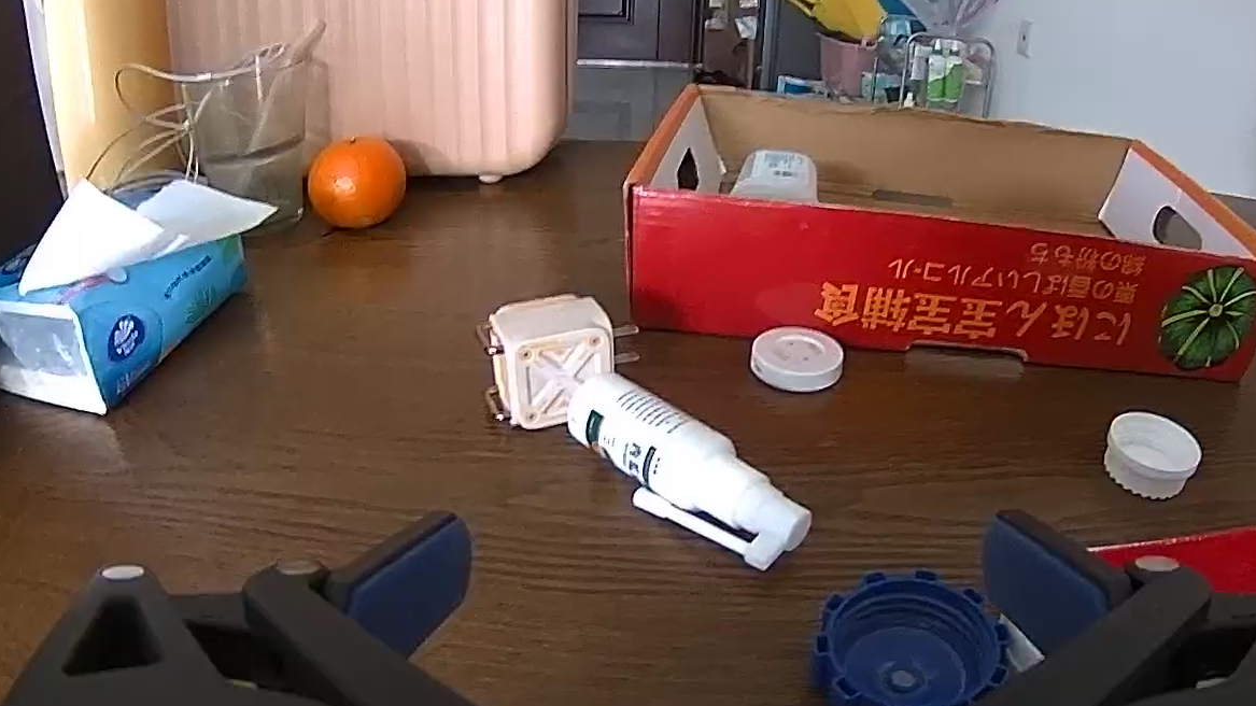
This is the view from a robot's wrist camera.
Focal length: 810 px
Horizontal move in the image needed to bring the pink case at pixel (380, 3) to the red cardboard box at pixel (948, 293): right.
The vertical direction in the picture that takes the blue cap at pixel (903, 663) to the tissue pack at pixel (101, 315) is up.
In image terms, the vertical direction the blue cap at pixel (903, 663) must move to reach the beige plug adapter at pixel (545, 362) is up.
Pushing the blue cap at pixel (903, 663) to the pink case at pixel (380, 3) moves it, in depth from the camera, farther
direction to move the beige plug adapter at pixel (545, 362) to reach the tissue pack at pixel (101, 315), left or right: left
